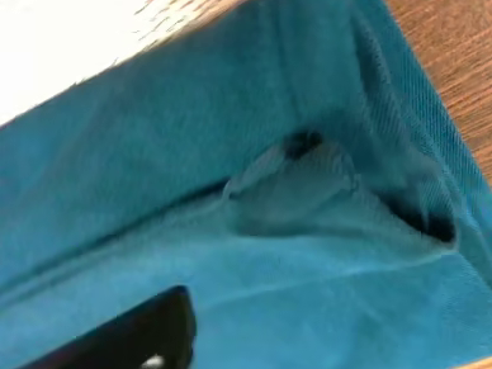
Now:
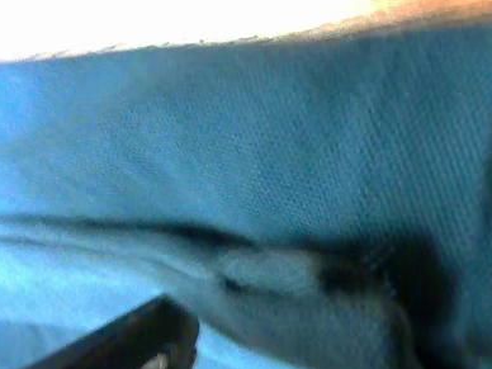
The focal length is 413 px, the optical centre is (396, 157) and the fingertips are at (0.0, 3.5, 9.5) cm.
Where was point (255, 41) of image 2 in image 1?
[160, 43]
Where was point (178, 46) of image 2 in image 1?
[97, 74]
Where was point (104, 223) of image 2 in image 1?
[116, 232]
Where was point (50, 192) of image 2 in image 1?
[59, 231]
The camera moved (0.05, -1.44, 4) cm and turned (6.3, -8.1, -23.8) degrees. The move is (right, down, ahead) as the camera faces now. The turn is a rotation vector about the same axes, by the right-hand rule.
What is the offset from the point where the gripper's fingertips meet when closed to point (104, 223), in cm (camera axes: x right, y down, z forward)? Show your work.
In image 1: (116, 232)
Lens distortion: small
With the camera's turn undone = (116, 232) rotated by (-6.3, 8.1, 23.8) degrees = (176, 170)
Shift in x = 176 − 104 = 72 px
Pixels from centre = 176 − 396 = -220 px
Depth = (focal length × move right − pixels from centre × move ahead) / shift = (413 × 0.05 − (-220) × 4) / 72 = (20.65 − (-880)) / 72 = 900.65 / 72 = 12.5 cm
Right of the camera ≈ -9.0 cm
Down from the camera ≈ 2.0 cm
From the fingertips = (right, down, depth) − fingertips = (-9.0, 2.0, 12.5) − (0.0, 3.5, 9.5) = (-9.0, -1.5, 3.0) cm
Between the fingers? no
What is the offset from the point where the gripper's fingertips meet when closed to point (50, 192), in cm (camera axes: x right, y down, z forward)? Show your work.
In image 1: (59, 231)
Lens distortion: small
With the camera's turn undone = (59, 231) rotated by (-6.3, 8.1, 23.8) degrees = (134, 148)
Shift in x = 134 − 50 = 84 px
Pixels from centre = 134 − 396 = -262 px
Depth = (focal length × move right − pixels from centre × move ahead) / shift = (413 × 0.05 − (-262) × 4) / 84 = (20.65 − (-1048)) / 84 = 1068.65 / 84 = 12.7 cm
Right of the camera ≈ -10.8 cm
Down from the camera ≈ 1.1 cm
From the fingertips = (right, down, depth) − fingertips = (-10.8, 1.1, 12.7) − (0.0, 3.5, 9.5) = (-10.8, -2.4, 3.2) cm
Between the fingers? no
